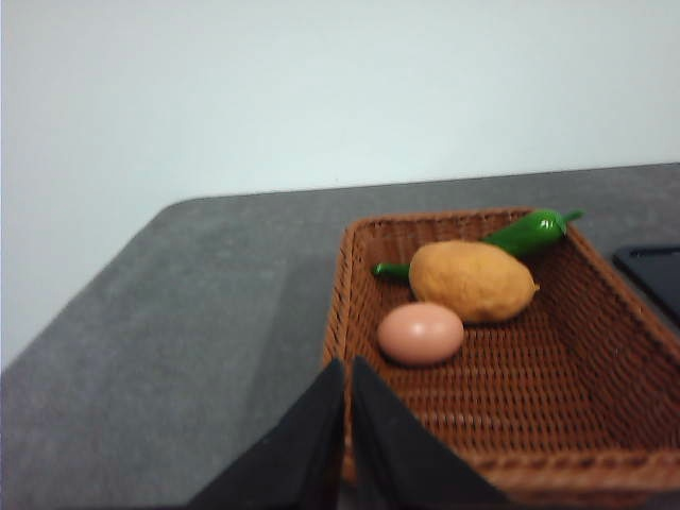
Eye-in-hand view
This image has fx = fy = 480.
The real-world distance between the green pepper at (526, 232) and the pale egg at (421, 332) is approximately 0.142m.
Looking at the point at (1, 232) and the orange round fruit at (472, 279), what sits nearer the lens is the orange round fruit at (472, 279).
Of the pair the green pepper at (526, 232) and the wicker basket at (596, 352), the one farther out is the green pepper.
